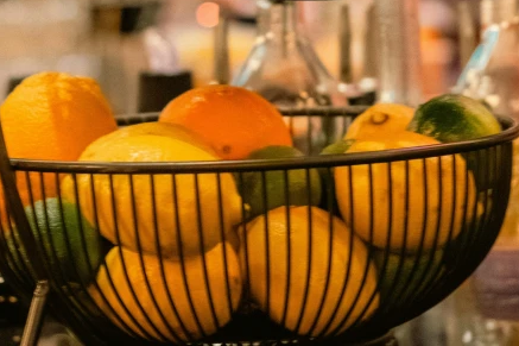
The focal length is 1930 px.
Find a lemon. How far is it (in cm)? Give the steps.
Position in the image: (157, 196)
Endpoints: (67, 177), (240, 220)
Span in the image = sqrt((240 - 67)^2 + (220 - 177)^2) = 178 px
Physical span: about 8.6 cm
Depth = focal length * physical span / span in the image = 1930 * 8.6 / 178 = 93.2 cm
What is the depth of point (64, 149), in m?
1.014
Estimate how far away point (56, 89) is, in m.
1.032
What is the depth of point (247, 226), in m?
0.947
